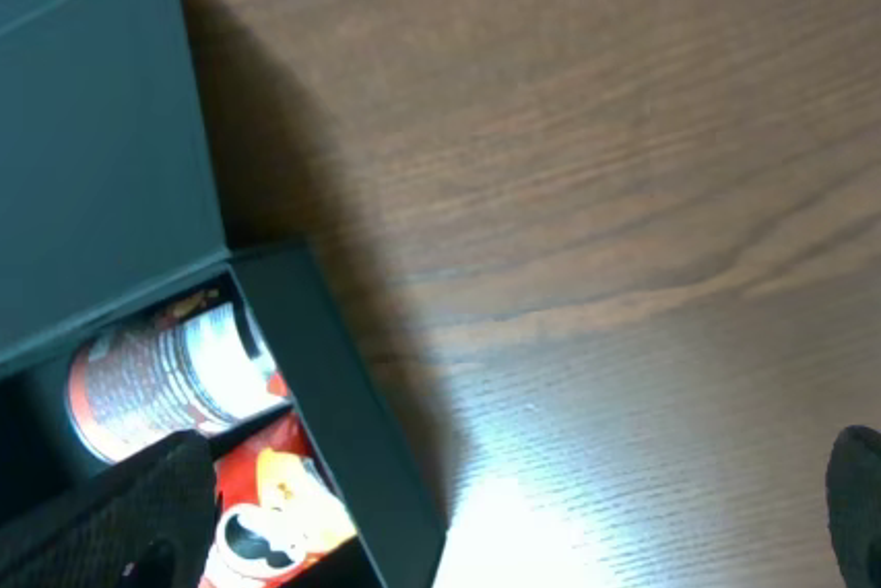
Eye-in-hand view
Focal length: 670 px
Q1. Check whether the container at (25, 137) sits less than 10 cm away from the jaw tips. Answer yes or no.
A1. No

